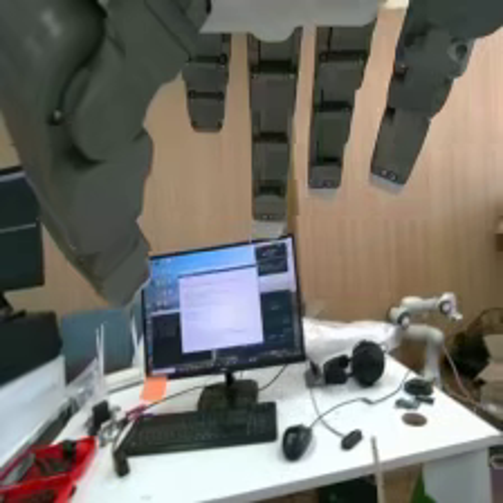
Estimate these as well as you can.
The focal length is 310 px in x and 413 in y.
camera range to the keyboard ... 88.0 centimeters
length estimate for the monitor at pixel 227,311 ... 53.1 centimeters
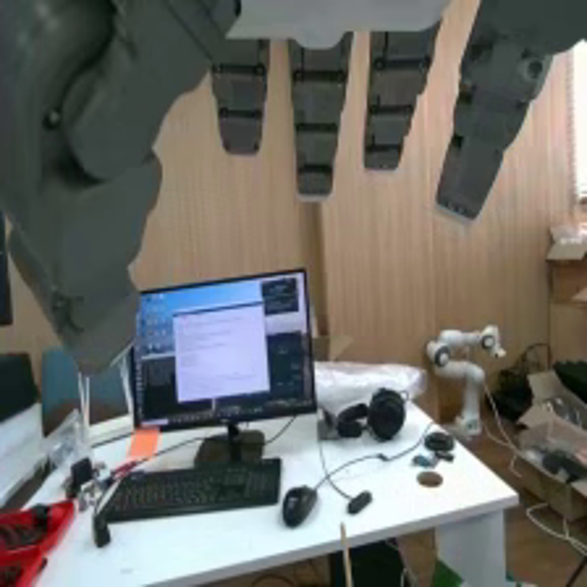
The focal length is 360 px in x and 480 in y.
camera range to the monitor at pixel 231,352 ... 107.3 centimeters
